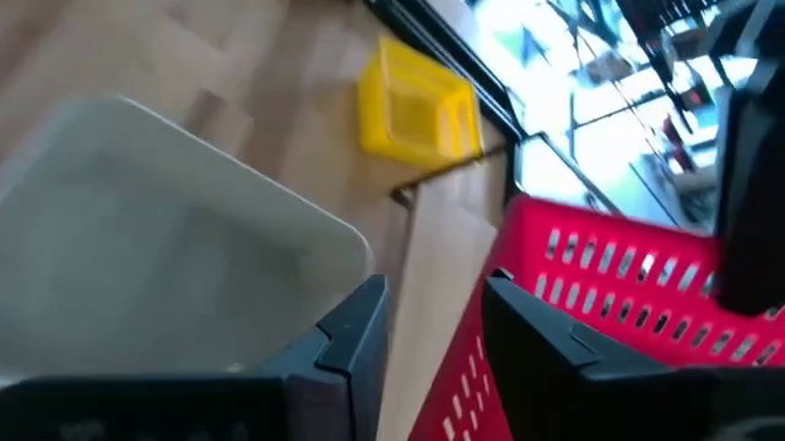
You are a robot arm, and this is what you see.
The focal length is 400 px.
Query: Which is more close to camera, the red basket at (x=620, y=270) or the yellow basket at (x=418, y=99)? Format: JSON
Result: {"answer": "red basket"}
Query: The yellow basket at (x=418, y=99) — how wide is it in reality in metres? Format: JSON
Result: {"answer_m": 0.165}
